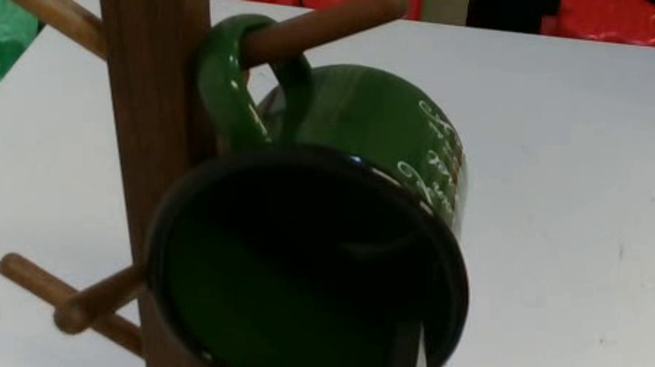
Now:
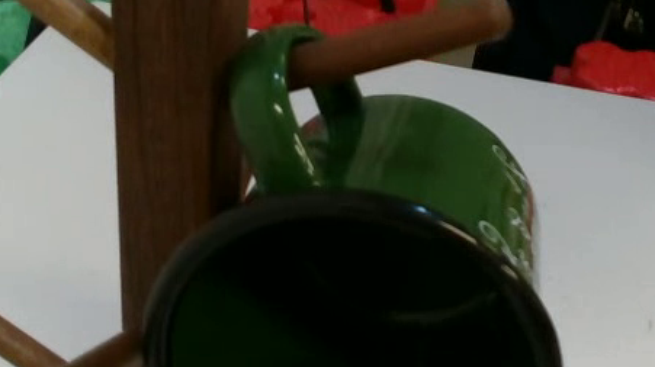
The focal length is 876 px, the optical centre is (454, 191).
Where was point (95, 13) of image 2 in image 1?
[90, 18]
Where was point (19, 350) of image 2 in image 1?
[55, 290]
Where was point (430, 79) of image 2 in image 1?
[419, 38]
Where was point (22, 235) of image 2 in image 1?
[50, 204]
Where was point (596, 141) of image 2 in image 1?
[575, 87]
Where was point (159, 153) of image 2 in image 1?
[148, 124]
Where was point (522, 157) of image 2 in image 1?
[504, 106]
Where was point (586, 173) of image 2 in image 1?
[564, 118]
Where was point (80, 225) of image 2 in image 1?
[101, 192]
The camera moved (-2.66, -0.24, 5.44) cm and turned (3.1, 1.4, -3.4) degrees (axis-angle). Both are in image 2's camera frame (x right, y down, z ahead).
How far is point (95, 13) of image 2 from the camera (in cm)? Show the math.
Match in image 1: (90, 18)
Lens distortion: small
Without the rotation = (90, 18) rotated by (-3.1, -1.4, 3.4) degrees = (78, 43)
Parallax in y = 43 - 13 = 30 px
Pixels from centre = 43 - 191 = -148 px
Depth = (focal length · move down - pixels from centre · move ahead) / parallax = (876 · (-0.24) - (-148) · 5.44) / 30 = (-210.24 - (-805.12)) / 30 = 594.88 / 30 = 19.8 cm
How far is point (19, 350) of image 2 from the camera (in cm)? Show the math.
Match in image 1: (55, 290)
Lens distortion: small
Without the rotation = (55, 290) rotated by (-3.1, -1.4, 3.4) degrees = (19, 315)
Parallax in y = 315 - 350 = -35 px
Pixels from centre = 315 - 191 = 124 px
Depth = (focal length · move down - pixels from centre · move ahead) / parallax = (876 · (-0.24) - 124 · 5.44) / (-35) = (-210.24 - 674.56) / (-35) = -884.8 / (-35) = 25.3 cm
